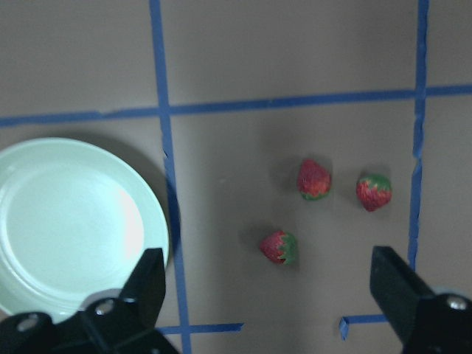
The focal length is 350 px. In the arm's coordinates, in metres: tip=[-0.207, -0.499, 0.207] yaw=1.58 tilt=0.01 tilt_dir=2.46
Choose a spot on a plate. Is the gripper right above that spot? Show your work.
Plate: at (81, 217)
Spot straight below the gripper: (256, 179)
Error right in the image: about -0.173 m
Error up in the image: about -0.034 m
Image right, in the arm's axes = (cos(yaw), sin(yaw)) = (cos(1.58), sin(1.58)) = (-0.009, 1.000)
Image up, in the arm's axes = (-sin(yaw), cos(yaw)) = (-1.000, -0.009)
Move = error right * image right + error up * image up = -0.173 * (-0.009, 1.000) + (-0.034) * (-1.000, -0.009) = (0.036, -0.173) m
New position = tip + move = (-0.207, -0.499) + (0.036, -0.173) = (-0.171, -0.672) m
Length of the move = sqrt(0.036^2 + (-0.173)^2) = 0.177 m
Lined up (within 0.02 m)? 0.177 >= 0.02, so no
